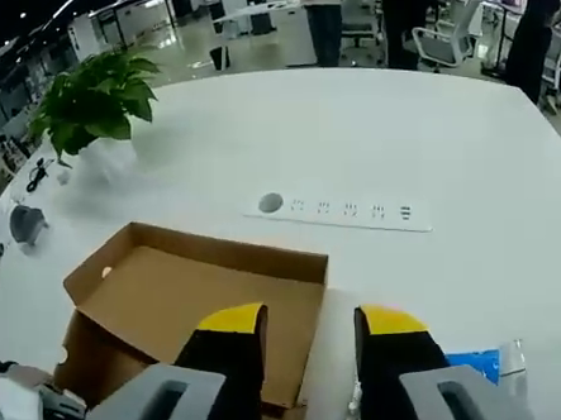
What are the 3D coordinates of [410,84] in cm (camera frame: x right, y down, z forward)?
(36.2, -35.0, 62.1)

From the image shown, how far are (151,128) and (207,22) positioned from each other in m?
5.50

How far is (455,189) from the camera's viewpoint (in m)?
0.37

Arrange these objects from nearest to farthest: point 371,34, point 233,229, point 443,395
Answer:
point 443,395
point 233,229
point 371,34

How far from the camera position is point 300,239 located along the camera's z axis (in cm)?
37.6

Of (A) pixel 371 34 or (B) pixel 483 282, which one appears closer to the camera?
(B) pixel 483 282

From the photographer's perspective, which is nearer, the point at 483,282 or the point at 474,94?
the point at 483,282

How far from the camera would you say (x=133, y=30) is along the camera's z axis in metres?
4.63

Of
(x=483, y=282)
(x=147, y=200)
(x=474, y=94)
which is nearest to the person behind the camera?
(x=483, y=282)

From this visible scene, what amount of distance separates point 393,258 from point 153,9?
23.071 feet

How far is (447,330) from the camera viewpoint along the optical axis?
0.802ft

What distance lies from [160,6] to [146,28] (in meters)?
0.62

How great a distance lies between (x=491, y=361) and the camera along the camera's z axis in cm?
16.4

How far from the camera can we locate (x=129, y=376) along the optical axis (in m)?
0.27

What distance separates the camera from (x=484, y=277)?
268 mm

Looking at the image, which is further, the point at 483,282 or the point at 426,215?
the point at 426,215

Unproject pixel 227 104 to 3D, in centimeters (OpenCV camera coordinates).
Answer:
(-15.7, -29.9, 71.1)

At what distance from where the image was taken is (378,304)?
0.957ft

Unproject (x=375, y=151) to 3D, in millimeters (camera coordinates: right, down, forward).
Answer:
(176, -108, 465)

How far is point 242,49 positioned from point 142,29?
11.769 ft

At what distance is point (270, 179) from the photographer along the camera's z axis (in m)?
0.47

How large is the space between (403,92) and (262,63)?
2952 millimetres

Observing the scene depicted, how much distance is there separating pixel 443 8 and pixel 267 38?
99.94 inches
